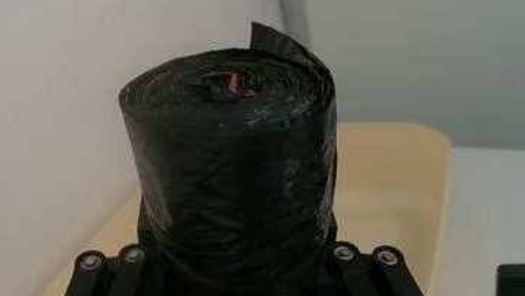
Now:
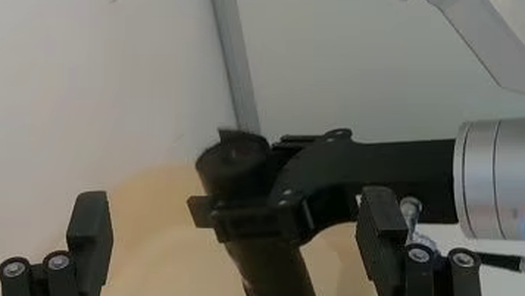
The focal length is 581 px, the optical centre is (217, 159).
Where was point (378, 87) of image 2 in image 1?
[441, 58]
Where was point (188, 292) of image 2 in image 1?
hidden
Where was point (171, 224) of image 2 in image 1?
hidden
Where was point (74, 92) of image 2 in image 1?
[144, 56]
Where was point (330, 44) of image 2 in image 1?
[392, 15]
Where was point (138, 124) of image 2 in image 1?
hidden
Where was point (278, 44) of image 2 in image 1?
[340, 15]
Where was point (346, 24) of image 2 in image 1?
out of view
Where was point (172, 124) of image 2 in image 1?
hidden
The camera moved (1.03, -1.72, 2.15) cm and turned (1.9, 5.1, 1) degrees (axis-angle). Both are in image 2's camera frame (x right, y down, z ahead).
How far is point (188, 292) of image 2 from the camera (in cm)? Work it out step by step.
In image 1: hidden, so can't triangulate
Depth ≈ 53.7 cm
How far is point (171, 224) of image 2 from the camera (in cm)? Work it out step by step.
In image 1: hidden, so can't triangulate
Depth ≈ 58.9 cm
